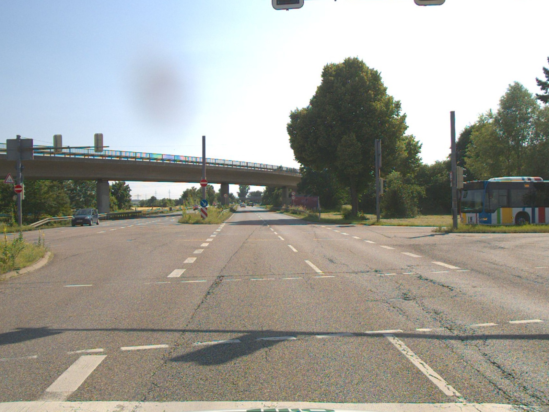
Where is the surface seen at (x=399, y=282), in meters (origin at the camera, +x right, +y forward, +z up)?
(2.47, 11.07, -1.44)

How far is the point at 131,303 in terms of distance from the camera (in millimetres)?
8492

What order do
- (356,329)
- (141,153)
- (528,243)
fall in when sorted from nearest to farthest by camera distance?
(356,329), (528,243), (141,153)

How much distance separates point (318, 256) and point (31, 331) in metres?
10.8

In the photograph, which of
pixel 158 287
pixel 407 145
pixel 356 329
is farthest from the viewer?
pixel 407 145

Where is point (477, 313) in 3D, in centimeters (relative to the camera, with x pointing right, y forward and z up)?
(286, 788, -145)

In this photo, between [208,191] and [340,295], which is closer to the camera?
[340,295]

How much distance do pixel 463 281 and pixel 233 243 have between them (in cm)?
1214

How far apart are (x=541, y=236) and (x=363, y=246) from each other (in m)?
10.3

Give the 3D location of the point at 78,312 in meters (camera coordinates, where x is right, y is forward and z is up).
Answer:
(-2.77, 7.75, -1.43)

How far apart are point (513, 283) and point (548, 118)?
4061 centimetres

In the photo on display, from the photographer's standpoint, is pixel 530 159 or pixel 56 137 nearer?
pixel 56 137

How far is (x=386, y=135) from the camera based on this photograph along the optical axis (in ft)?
170

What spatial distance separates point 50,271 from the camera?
490 inches

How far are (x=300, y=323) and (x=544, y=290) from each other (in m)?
5.23

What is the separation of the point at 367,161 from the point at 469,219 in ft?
62.0

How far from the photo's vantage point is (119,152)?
67556 millimetres

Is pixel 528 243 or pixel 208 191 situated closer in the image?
pixel 528 243

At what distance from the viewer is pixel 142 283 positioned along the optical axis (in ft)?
35.3

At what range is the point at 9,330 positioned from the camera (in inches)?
262

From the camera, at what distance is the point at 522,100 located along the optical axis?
4720 centimetres

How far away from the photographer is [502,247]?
19796 mm

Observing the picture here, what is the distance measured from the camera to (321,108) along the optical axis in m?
52.9
